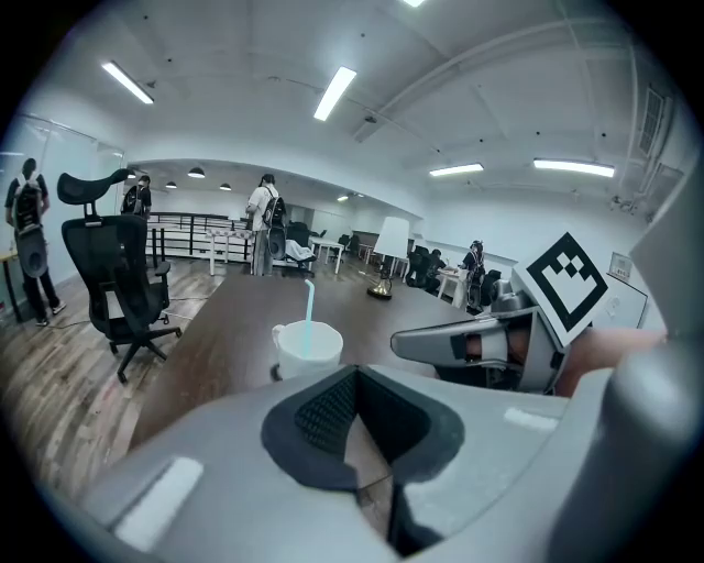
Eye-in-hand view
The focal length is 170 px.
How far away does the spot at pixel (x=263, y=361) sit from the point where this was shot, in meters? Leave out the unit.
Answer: 0.27
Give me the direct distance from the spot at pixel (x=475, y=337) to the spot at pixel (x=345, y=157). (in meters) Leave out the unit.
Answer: 4.29
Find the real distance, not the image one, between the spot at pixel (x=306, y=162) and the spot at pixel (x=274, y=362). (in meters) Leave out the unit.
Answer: 3.99
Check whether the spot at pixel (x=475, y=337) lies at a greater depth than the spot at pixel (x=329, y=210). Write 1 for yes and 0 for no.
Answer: 0
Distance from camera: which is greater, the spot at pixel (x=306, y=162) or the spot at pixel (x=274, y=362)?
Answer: spot at pixel (x=306, y=162)
